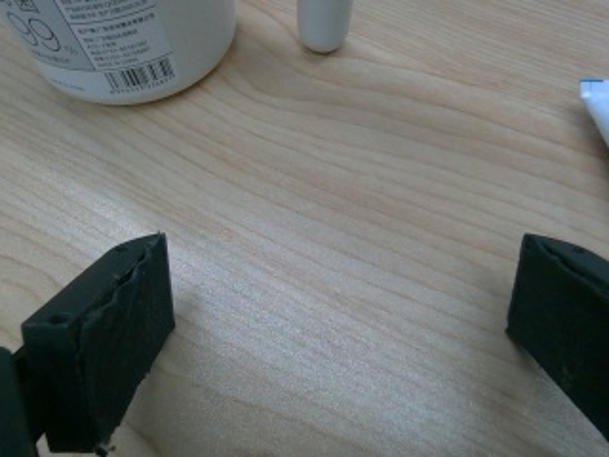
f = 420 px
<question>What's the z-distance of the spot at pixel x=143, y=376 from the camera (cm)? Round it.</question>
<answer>7 cm</answer>
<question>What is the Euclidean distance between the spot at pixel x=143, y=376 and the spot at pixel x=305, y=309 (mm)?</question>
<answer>40 mm</answer>
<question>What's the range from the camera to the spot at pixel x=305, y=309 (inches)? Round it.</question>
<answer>4 in</answer>
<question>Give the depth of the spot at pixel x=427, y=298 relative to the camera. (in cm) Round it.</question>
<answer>10 cm</answer>
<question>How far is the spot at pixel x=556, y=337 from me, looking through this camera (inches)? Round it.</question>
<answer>3 in</answer>
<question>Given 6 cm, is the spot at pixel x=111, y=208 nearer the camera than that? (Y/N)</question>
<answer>N</answer>
